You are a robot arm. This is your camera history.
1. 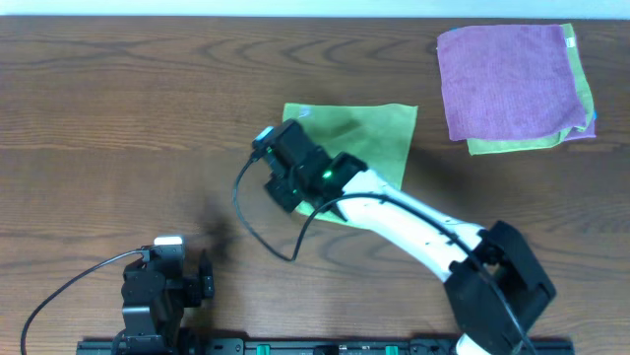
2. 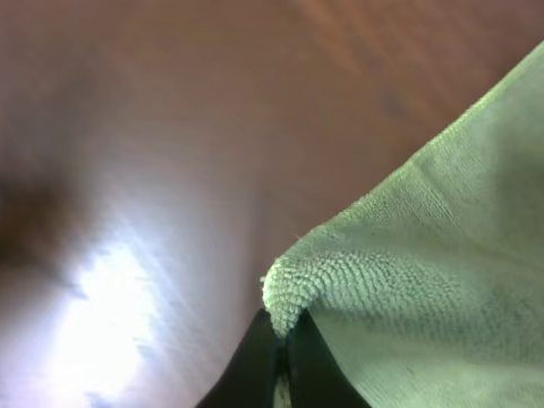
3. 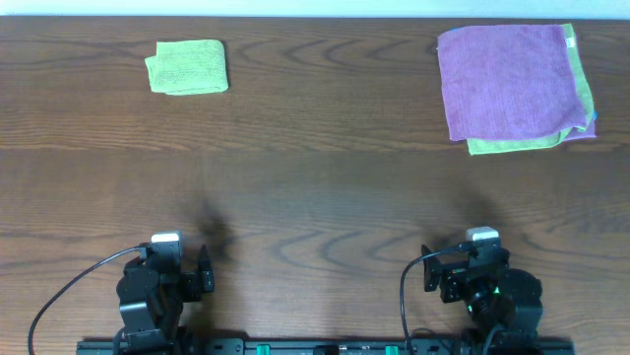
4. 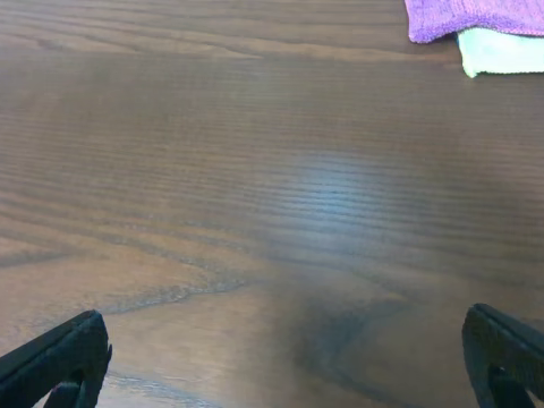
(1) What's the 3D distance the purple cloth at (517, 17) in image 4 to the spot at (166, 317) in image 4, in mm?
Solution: approx 296 mm
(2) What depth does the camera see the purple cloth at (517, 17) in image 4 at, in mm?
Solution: I'd say 246 mm.
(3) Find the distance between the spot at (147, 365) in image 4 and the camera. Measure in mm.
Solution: Around 182 mm.
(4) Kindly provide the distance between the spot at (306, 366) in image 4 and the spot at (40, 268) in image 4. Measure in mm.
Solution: It comes to 162 mm.
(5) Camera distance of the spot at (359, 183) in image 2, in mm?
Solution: I'd say 192 mm.
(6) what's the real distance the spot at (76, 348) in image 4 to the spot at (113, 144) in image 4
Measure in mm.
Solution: About 200 mm.
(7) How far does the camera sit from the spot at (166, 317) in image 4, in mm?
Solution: Somewhere near 194 mm.
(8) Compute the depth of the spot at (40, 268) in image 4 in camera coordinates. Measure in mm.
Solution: Roughly 215 mm from the viewpoint.
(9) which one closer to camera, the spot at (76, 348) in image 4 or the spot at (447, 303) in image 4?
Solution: The spot at (76, 348) in image 4, it seems.
